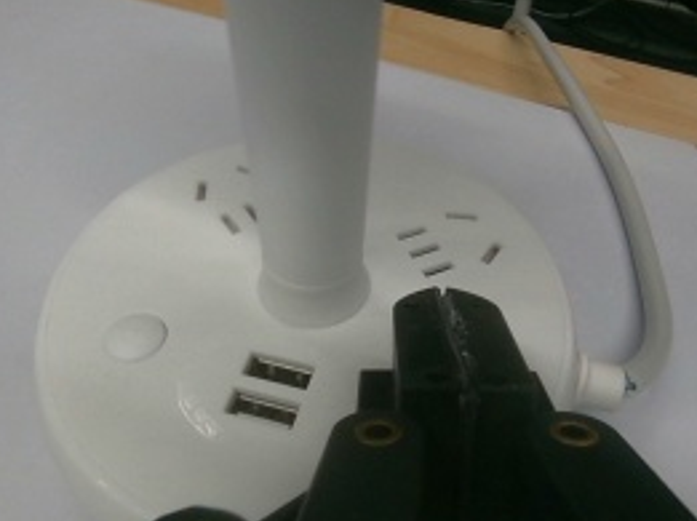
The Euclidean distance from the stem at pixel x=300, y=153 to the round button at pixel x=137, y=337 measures 0.05 meters.
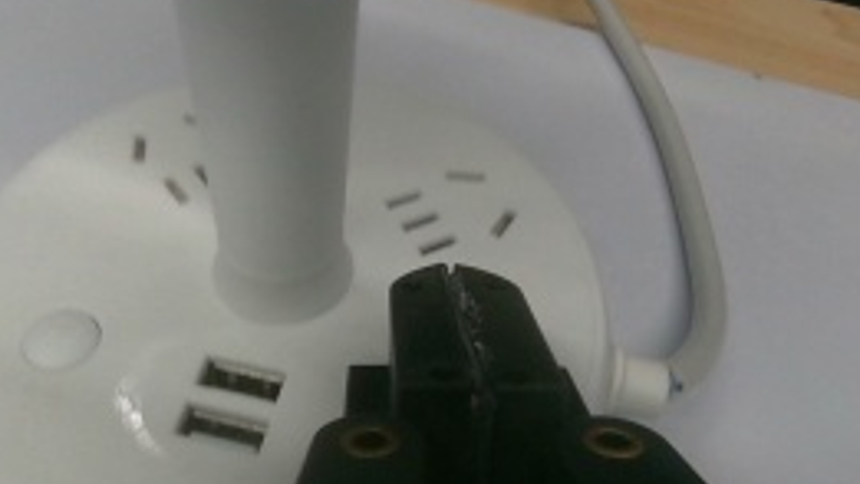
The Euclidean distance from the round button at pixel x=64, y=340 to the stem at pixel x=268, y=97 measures 0.06 meters.
